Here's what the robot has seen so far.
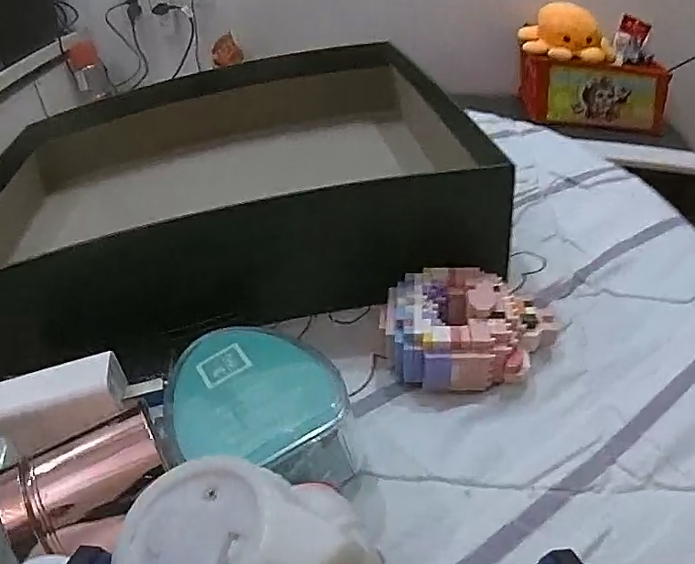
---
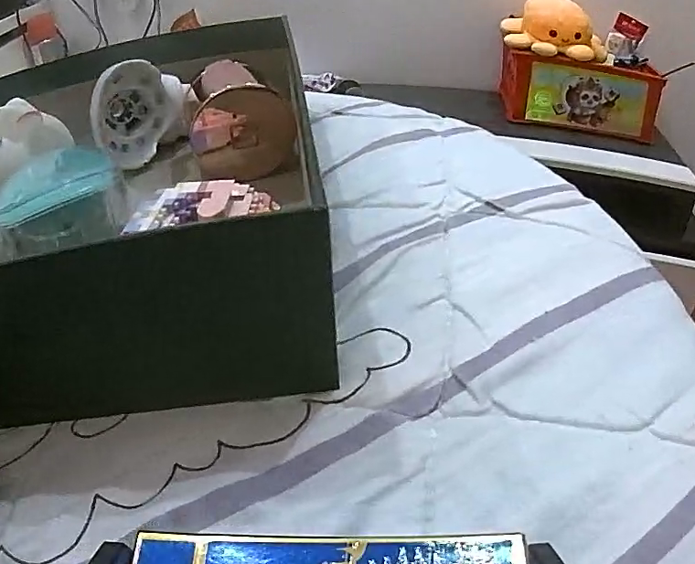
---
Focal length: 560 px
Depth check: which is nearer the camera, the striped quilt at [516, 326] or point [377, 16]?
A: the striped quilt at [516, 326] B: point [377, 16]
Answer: A: the striped quilt at [516, 326]
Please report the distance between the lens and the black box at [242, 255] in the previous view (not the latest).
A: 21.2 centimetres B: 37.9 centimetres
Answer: A: 21.2 centimetres
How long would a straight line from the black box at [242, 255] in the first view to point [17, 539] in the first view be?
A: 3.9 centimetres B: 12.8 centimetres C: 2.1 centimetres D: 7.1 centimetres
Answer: B: 12.8 centimetres
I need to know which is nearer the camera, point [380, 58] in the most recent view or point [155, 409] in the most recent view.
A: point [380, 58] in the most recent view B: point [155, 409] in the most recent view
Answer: B: point [155, 409] in the most recent view
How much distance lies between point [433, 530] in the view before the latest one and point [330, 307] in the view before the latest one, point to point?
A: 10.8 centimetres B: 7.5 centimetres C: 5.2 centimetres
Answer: A: 10.8 centimetres
